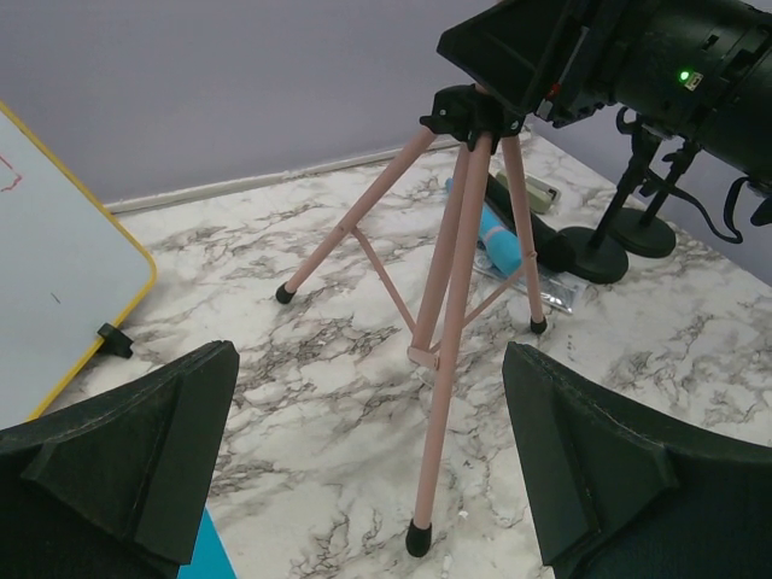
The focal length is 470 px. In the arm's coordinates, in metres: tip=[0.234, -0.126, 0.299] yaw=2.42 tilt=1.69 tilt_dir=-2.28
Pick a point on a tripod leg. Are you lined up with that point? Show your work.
Tripod leg: at (419, 533)
Where the gripper would land if lowered straight down: below the image
Offset right in the image ≈ 0.059 m
Offset up in the image ≈ 0.039 m
Image right, in the arm's axes = (cos(yaw), sin(yaw)) = (cos(2.42), sin(2.42)) = (-0.751, 0.661)
Image up, in the arm's axes = (-sin(yaw), cos(yaw)) = (-0.661, -0.751)
Move = offset right * image right + offset up * image up = 0.059 * (-0.751, 0.661) + 0.039 * (-0.661, -0.751) = (-0.070, 0.010) m
Target = tip + move = (0.234, -0.126) + (-0.070, 0.010) = (0.164, -0.116) m
Length of the move = sqrt((-0.070)^2 + 0.010^2) = 0.071 m
Lined up (within 0.02 m)? 0.071 >= 0.02, so no
